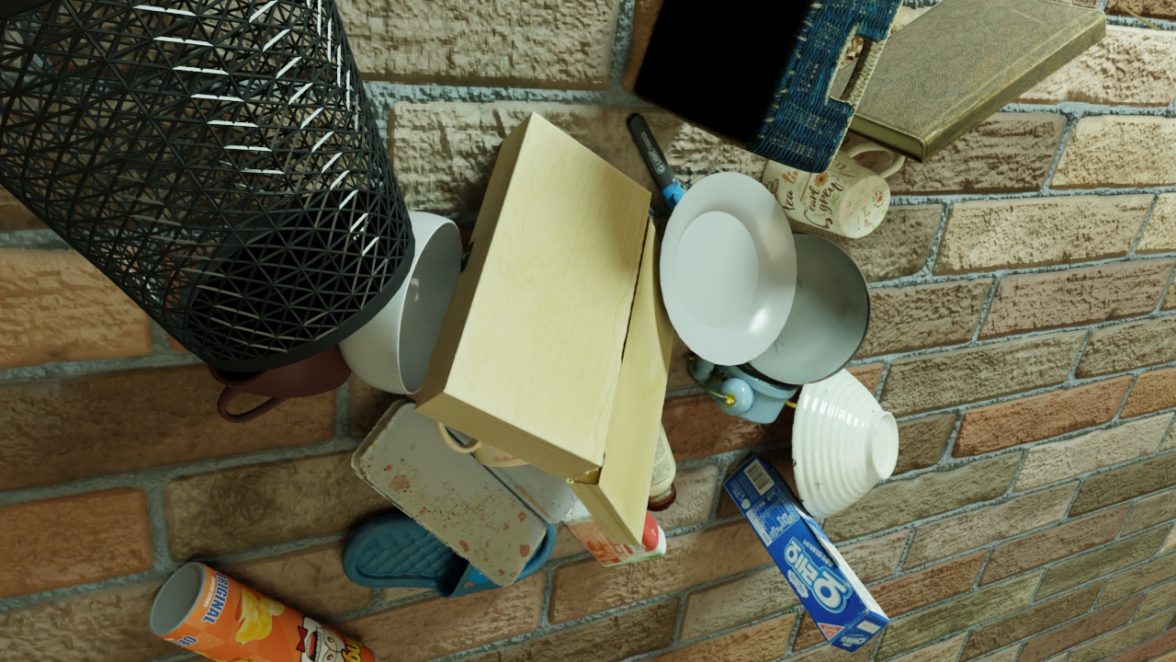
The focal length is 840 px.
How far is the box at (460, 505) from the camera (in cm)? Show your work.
Edge pixels: (377, 422), (541, 542)
Actual span ≈ 18.2 cm
Span in the image = √((541 − 377)² + (542 − 422)²) = 203 px
Distance from the camera = focal length × actual span ÷ span in the image = 840 × 18.2 ÷ 203 = 75.3 cm
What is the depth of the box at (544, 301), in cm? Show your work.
Edge pixels: (533, 113), (639, 543)
Actual span ≈ 34.3 cm
Span in the image = √((639 − 533)² + (543 − 113)²) = 443 px
Distance from the camera = focal length × actual span ÷ span in the image = 840 × 34.3 ÷ 443 = 65.0 cm
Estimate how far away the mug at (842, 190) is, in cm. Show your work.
Edge pixels: (765, 166), (902, 166)
Actual span ≈ 12.8 cm
Span in the image = 902 − 765 = 137 px
Distance from the camera = focal length × actual span ÷ span in the image = 840 × 12.8 ÷ 137 = 78.5 cm
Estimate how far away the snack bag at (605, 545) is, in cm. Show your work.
Edge pixels: (562, 521), (667, 542)
Actual span ≈ 11.2 cm
Span in the image = √((667 − 562)² + (542 − 521)²) = 107 px
Distance from the camera = focal length × actual span ÷ span in the image = 840 × 11.2 ÷ 107 = 87.9 cm
